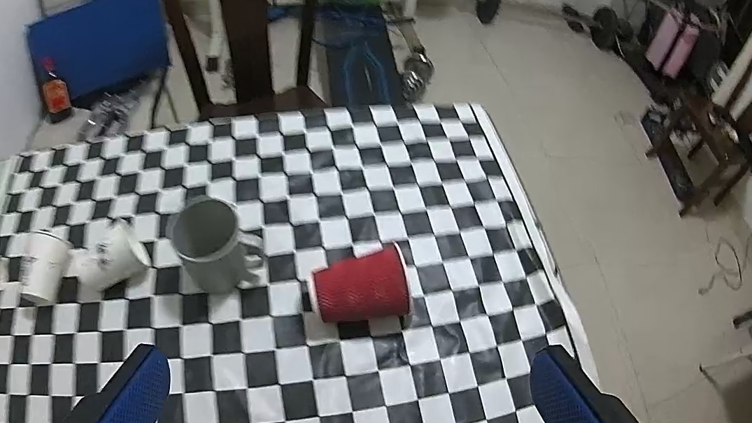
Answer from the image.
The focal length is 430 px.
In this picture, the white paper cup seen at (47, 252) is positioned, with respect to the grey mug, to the left.
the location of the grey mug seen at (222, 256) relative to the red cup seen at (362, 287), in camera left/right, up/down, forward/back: 0.153 m left, 0.035 m up and 0.016 m back
